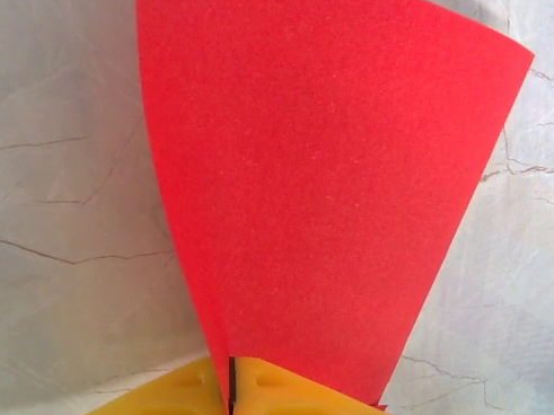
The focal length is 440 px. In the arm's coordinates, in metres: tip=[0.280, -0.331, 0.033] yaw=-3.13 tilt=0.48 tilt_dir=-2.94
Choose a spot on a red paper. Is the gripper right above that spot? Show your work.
Red paper: at (327, 111)
Where the gripper would land: (204, 346)
Error right in the picture ~ 0.031 m
Error up in the picture ~ 0.053 m
Picture right, in the arm's axes = (cos(yaw), sin(yaw)) = (cos(-3.13), sin(-3.13)) = (-1.000, -0.012)
Picture up, in the arm's axes = (-sin(yaw), cos(yaw)) = (0.012, -1.000)
Move = error right * picture right + error up * picture up = 0.031 * (-1.000, -0.012) + 0.053 * (0.012, -1.000) = (-0.030, -0.053) m
Target = tip + move = (0.280, -0.331) + (-0.030, -0.053) = (0.250, -0.384) m
Distance to move = sqrt((-0.030)**2 + (-0.053)**2) = 0.061 m
Lined up (within 0.02 m)? 0.061 >= 0.02, so no
